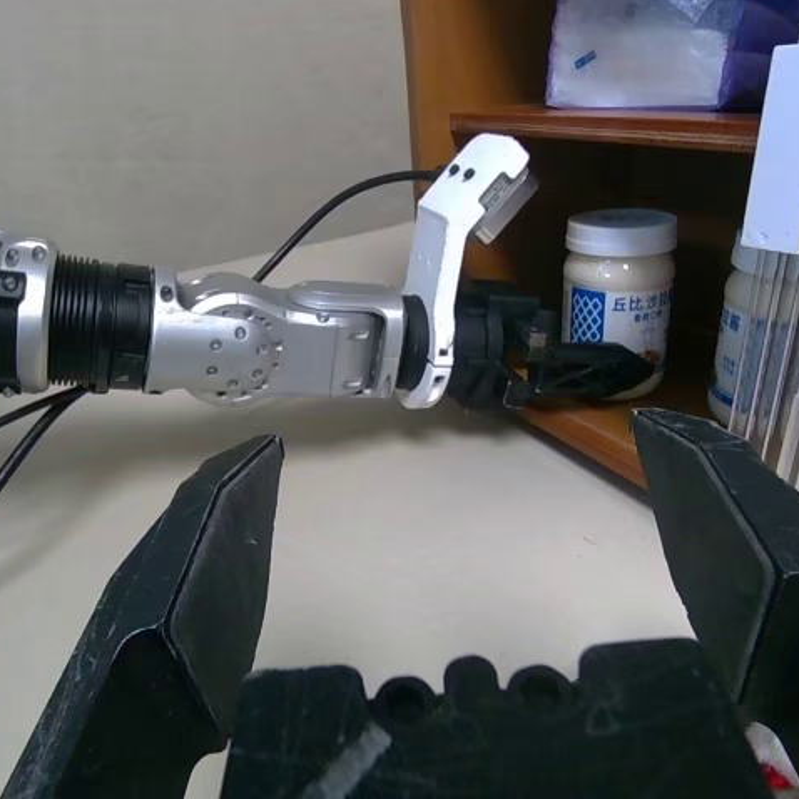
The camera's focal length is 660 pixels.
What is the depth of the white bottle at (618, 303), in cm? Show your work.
Real span: about 4.8 cm
Edge pixels: (564, 301), (669, 306)
Span in the image = sqrt((669 - 564)^2 + (306 - 301)^2) = 105 px
Depth = focal length * real span / span in the image = 660 * 4.8 / 105 = 30.2 cm
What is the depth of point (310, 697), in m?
0.06
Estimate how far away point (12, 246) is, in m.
0.24
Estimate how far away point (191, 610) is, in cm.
7.1
